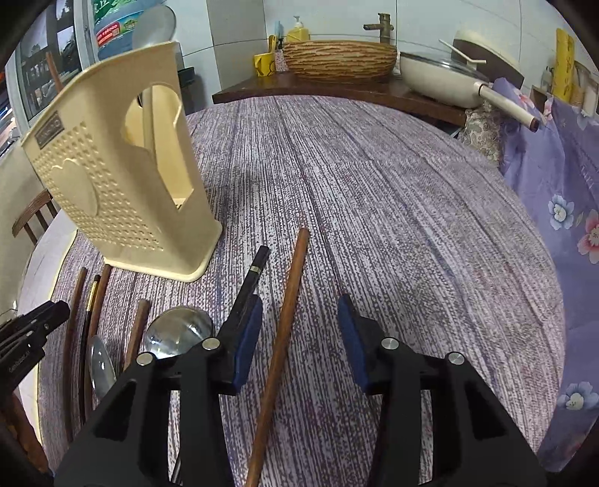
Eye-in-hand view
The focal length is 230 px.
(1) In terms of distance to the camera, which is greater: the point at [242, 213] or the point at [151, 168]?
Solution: the point at [242, 213]
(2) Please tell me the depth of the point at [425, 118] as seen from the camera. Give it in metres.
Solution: 0.504m
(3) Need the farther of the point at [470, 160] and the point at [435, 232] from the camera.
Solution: the point at [470, 160]
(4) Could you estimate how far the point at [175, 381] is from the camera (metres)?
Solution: 0.060m
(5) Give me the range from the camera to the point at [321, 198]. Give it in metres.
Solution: 0.209m
